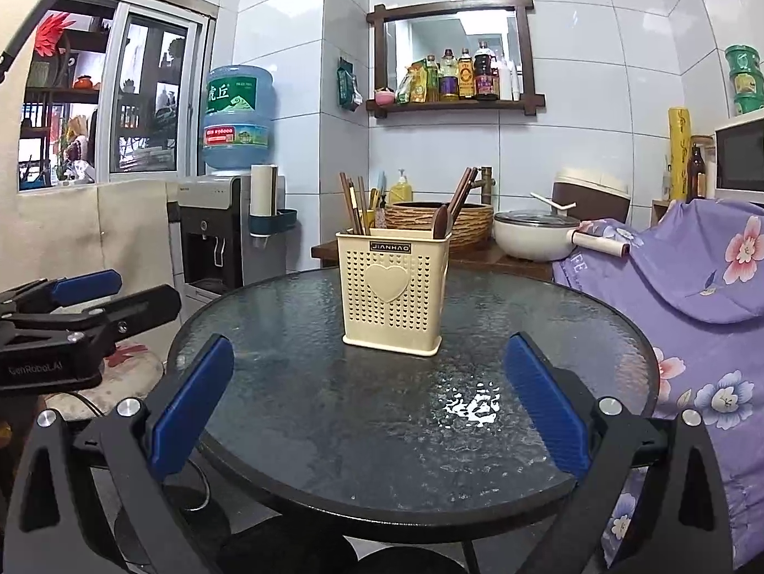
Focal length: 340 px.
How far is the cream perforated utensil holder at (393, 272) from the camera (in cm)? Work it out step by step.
Real span ~ 13.4 cm
Edge pixels: (342, 286), (443, 295)
Apparent span = sqrt((443 - 342)**2 + (295 - 286)**2) = 101 px
Distance = focal length * real span / apparent span = 340 * 13.4 / 101 = 45.1 cm
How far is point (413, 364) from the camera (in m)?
0.41
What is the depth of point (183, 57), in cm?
113.7
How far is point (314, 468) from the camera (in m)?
0.23
